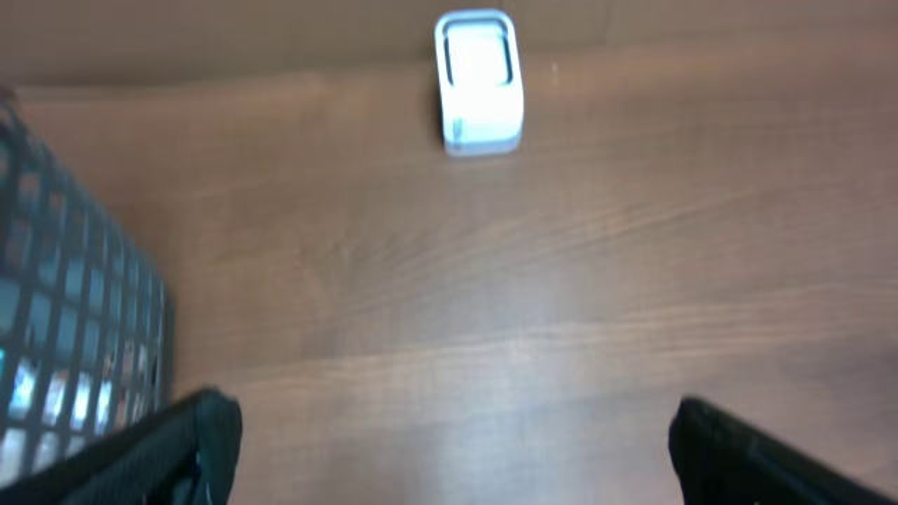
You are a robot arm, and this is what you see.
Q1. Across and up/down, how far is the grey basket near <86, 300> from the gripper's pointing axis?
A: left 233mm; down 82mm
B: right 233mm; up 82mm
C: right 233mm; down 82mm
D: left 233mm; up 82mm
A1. A

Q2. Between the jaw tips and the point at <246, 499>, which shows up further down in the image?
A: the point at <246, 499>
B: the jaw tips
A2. A

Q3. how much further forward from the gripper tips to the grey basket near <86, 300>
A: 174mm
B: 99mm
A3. A

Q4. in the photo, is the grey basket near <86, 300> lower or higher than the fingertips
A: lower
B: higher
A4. B

